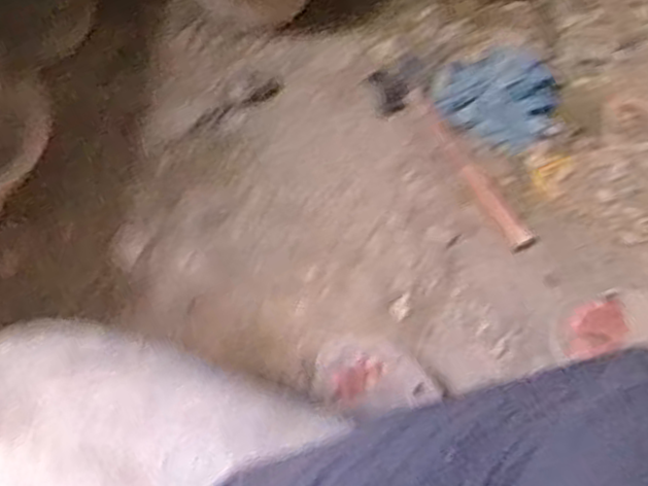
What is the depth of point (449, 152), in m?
0.942
